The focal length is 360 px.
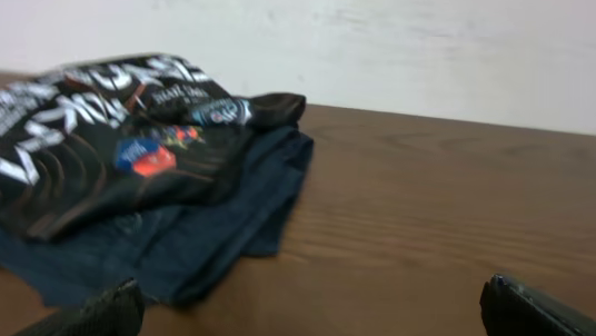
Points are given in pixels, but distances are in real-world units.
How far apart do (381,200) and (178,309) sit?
24.0 centimetres

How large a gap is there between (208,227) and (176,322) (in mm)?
72

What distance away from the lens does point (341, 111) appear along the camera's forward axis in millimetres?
603

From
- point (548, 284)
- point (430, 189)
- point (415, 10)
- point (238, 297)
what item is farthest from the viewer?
point (415, 10)

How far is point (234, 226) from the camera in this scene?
0.265m

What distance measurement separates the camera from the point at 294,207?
0.381 metres

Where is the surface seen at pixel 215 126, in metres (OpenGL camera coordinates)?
(-0.074, 0.037, -0.328)

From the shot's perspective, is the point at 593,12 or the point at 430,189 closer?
the point at 430,189

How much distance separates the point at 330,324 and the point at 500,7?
528 mm

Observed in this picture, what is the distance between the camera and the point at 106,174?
235 mm

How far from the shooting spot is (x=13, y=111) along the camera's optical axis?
25.8cm

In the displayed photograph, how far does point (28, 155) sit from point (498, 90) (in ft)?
2.110

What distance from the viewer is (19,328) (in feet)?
0.802

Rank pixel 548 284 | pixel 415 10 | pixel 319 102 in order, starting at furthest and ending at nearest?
pixel 319 102 > pixel 415 10 > pixel 548 284

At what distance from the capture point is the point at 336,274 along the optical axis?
1.023 ft

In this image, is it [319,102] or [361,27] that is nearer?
[361,27]

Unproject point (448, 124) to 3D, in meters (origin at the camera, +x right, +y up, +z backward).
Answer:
(0.260, 0.076, -0.611)

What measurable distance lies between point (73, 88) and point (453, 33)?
1.687 feet

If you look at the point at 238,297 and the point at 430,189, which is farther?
the point at 430,189

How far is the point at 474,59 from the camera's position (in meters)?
0.571

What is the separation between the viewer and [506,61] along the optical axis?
0.573 m

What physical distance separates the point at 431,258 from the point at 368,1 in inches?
15.01

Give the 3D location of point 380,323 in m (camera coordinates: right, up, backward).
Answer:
(0.064, -0.120, -0.275)
